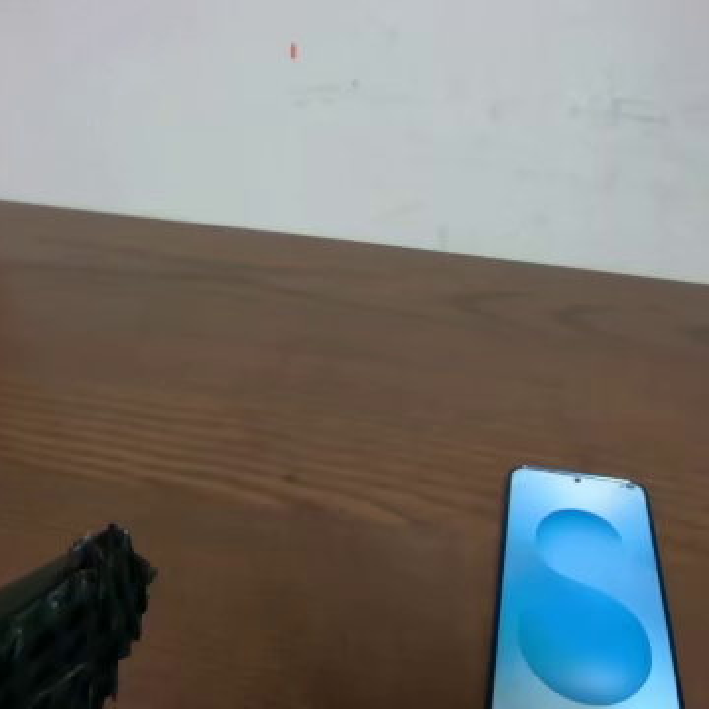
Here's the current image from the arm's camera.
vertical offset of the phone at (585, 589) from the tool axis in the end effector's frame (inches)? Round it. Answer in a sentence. Move 6 in down.
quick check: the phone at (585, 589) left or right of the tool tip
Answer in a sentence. Pretty sure it's right.
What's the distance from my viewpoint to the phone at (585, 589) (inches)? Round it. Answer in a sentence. It's about 11 in away.
